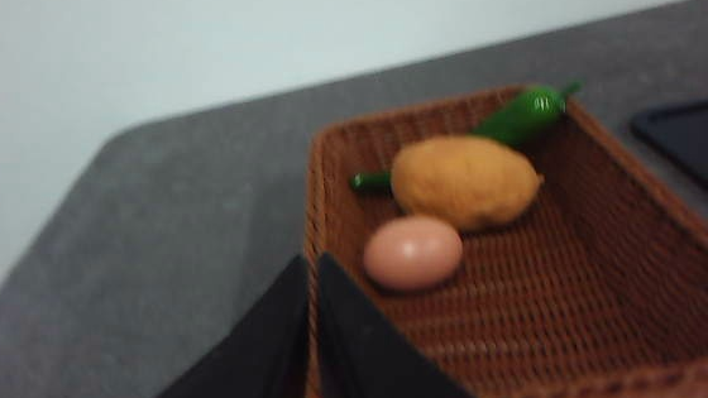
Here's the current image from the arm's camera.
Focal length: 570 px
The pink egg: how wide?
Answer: Roughly 5.8 centimeters.
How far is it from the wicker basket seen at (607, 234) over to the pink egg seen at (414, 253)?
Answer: Roughly 11.2 centimeters.
